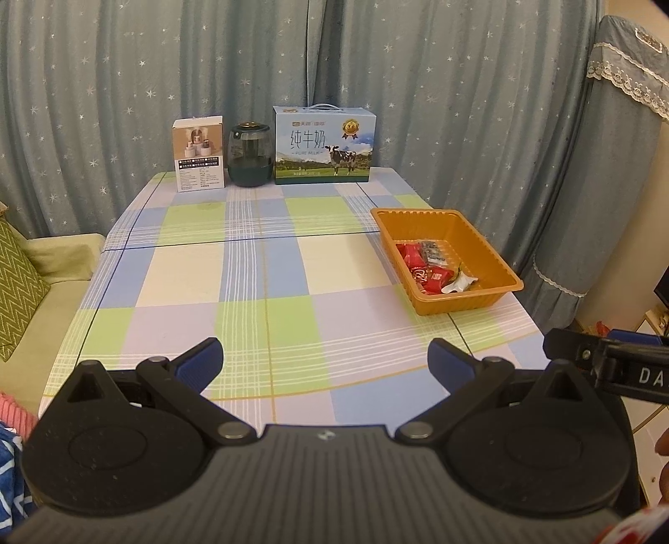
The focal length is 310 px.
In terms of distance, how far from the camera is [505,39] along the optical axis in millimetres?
835

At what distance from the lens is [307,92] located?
84.4cm

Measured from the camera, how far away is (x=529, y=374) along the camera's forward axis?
79 millimetres

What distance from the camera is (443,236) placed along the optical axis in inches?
26.24

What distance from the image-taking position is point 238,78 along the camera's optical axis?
86.5 centimetres

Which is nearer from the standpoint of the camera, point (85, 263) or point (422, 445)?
point (422, 445)

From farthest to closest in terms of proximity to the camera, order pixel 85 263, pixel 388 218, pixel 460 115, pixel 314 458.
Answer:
pixel 460 115
pixel 85 263
pixel 388 218
pixel 314 458

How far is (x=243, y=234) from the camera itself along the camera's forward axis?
0.631m

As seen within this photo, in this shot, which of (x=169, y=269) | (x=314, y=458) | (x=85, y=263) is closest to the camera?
(x=314, y=458)

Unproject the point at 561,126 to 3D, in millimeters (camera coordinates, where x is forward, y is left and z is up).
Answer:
(1039, -1102, 649)

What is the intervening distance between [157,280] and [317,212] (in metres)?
0.390

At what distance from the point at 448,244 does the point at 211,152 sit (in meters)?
0.627

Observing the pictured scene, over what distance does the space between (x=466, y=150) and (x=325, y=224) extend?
86.6 centimetres

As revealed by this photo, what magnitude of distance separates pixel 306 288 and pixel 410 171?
81.8 cm

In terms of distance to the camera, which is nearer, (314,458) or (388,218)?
(314,458)

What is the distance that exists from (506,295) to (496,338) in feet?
0.416

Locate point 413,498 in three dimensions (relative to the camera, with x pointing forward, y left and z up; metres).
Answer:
(0.041, -0.015, -0.040)

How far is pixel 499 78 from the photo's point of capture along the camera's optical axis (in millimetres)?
949

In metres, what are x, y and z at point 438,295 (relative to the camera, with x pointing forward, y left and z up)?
(0.424, -0.161, -0.043)

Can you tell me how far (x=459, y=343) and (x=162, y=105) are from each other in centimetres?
103.2

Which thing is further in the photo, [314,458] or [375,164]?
[375,164]

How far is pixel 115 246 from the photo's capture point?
56.0 centimetres

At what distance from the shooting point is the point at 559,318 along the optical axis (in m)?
1.263
